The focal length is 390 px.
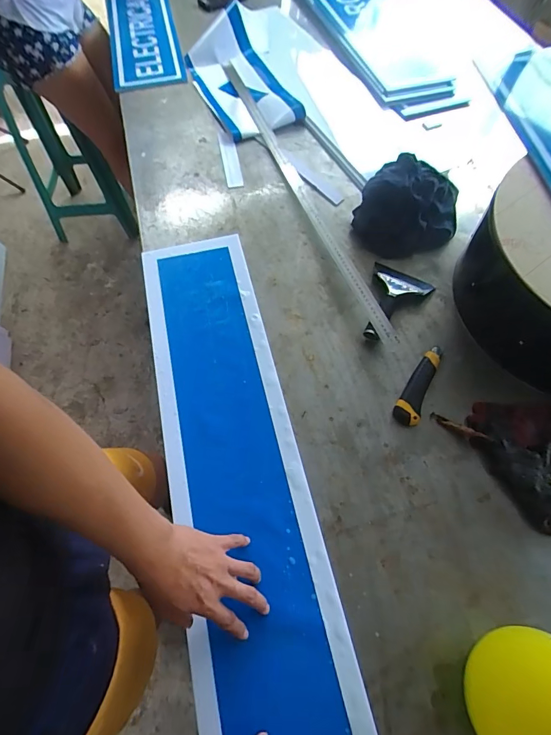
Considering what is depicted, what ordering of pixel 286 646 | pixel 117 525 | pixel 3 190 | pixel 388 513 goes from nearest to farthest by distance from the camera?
pixel 117 525, pixel 286 646, pixel 388 513, pixel 3 190

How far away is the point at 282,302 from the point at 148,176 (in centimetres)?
45.9

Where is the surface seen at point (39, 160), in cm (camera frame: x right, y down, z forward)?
(-106.4, -93.4, 177.8)

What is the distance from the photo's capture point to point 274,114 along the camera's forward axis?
101.1cm

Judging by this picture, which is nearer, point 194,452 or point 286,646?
point 286,646

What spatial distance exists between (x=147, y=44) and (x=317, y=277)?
3.105 feet

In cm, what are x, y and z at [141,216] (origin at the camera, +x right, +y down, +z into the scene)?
(-28.9, -32.6, 84.8)

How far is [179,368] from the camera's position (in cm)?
68.9

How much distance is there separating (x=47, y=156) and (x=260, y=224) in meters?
1.457

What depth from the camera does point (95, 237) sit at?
1.776m

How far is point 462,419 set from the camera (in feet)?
2.084

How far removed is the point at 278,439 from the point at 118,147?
1190mm

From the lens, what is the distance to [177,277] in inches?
30.30

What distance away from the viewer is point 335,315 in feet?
2.398

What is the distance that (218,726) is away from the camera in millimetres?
444

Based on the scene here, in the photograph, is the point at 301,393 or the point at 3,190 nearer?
the point at 301,393

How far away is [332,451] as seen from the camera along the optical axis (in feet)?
1.996

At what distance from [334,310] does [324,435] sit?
244 mm

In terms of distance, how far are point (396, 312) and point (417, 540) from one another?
15.01 inches

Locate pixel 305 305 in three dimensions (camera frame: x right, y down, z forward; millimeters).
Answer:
(55, -117, 739)

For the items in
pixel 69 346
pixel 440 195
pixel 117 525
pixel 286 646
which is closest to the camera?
pixel 117 525

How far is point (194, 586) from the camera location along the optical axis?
1.437ft

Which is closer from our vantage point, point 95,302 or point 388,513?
point 388,513
